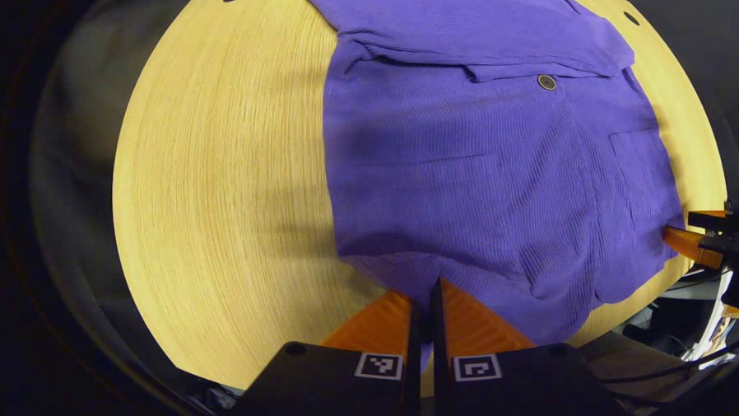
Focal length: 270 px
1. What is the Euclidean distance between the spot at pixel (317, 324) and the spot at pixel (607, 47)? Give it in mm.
539mm
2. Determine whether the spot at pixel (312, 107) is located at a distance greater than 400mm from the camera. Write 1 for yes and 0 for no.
0
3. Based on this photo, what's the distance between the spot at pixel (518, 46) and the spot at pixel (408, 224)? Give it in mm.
247mm
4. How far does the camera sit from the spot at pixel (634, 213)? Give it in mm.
176mm
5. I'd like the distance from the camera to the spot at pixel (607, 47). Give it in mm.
192mm
